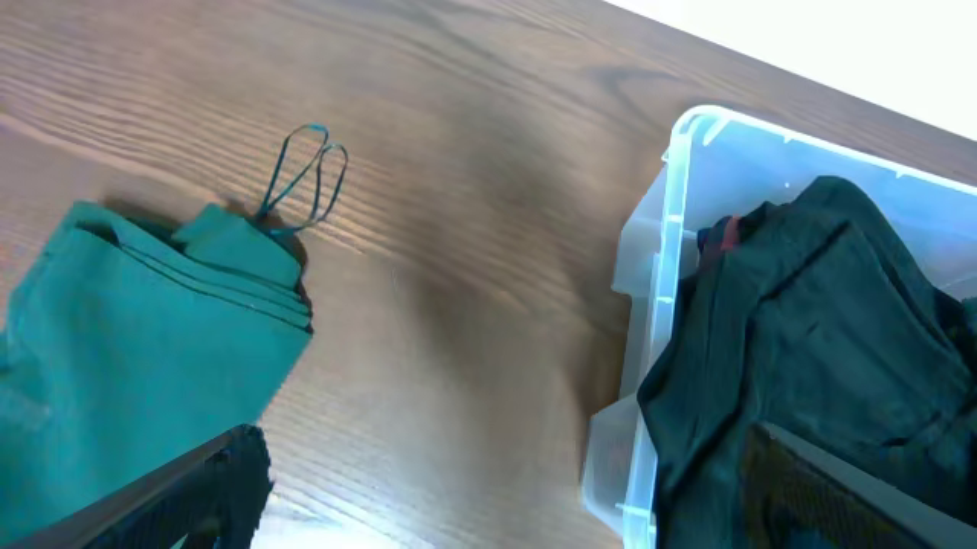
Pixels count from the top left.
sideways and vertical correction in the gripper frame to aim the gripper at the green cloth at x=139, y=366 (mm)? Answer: left 231 mm, down 123 mm
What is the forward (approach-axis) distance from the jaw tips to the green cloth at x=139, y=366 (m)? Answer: 0.191 m
